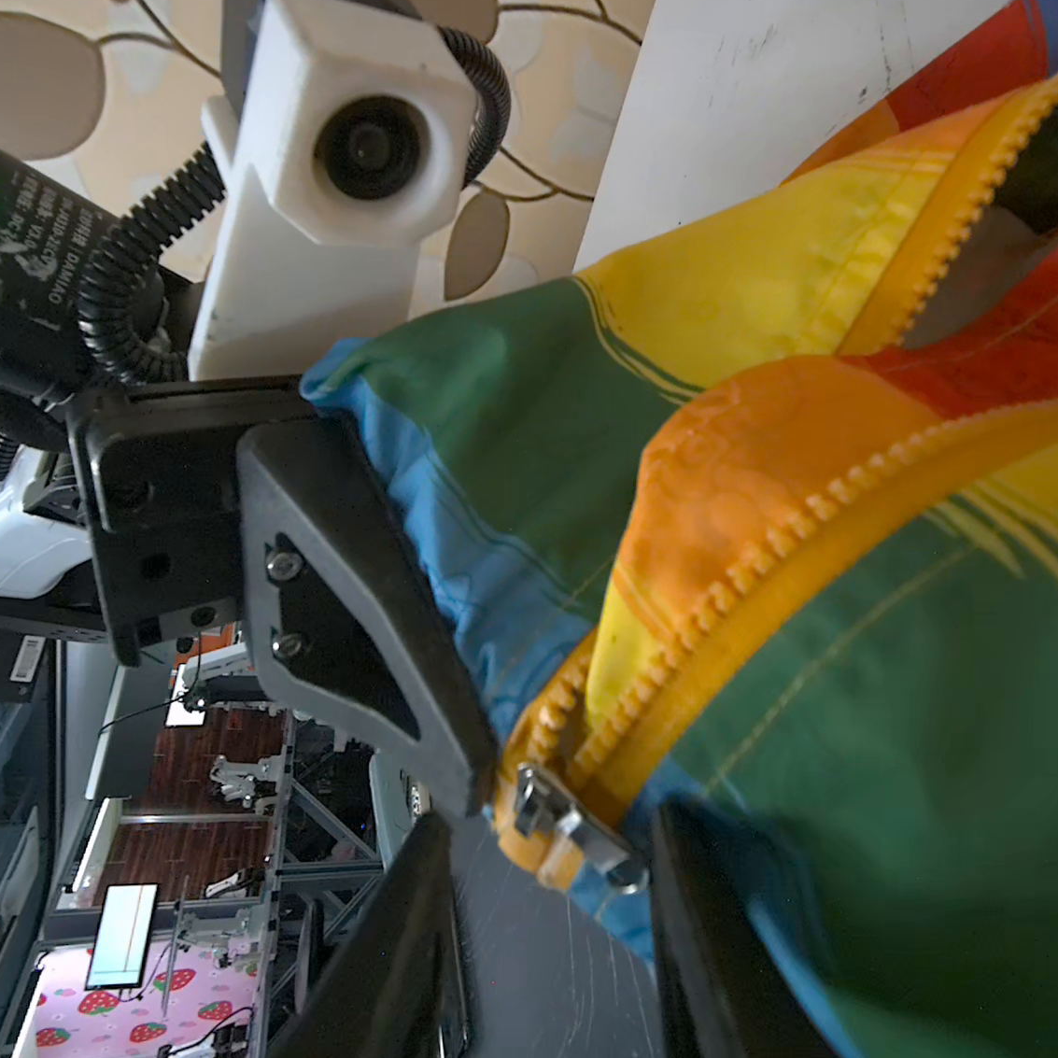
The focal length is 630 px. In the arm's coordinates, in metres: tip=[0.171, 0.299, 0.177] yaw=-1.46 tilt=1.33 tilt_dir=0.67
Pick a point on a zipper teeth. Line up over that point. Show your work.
Zipper teeth: at (884, 464)
Going straight down, the gripper lands at: (551, 844)
Gap right in the picture ~ 0.051 m
Gap up in the picture ~ 0.042 m
Picture right, in the arm's axes = (cos(yaw), sin(yaw)) = (cos(-1.46), sin(-1.46)) = (0.111, -0.994)
Picture up, in the arm's axes = (-sin(yaw), cos(yaw)) = (0.994, 0.111)
Move = gap right * picture right + gap up * picture up = 0.051 * (0.111, -0.994) + 0.042 * (0.994, 0.111) = (0.047, -0.046) m
Target = tip + move = (0.171, 0.299) + (0.047, -0.046) = (0.218, 0.253) m
Distance to move = sqrt(0.047**2 + (-0.046)**2) = 0.066 m
Lined up before moving (within 0.02 m)? 0.066 >= 0.02, so no
